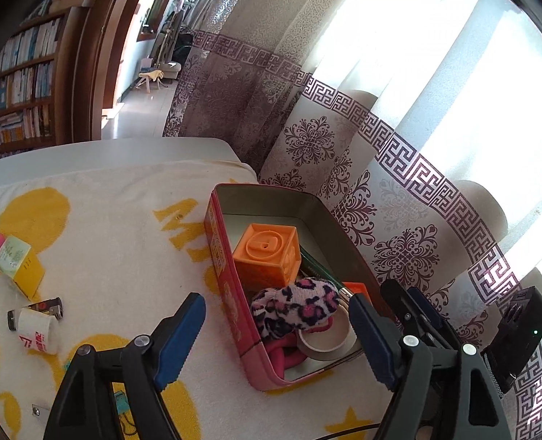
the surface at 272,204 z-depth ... 14 inches
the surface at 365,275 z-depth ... 11 inches
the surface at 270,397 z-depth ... 6 inches
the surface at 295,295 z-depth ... 7 inches
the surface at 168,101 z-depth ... 96 inches
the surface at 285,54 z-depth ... 15 inches
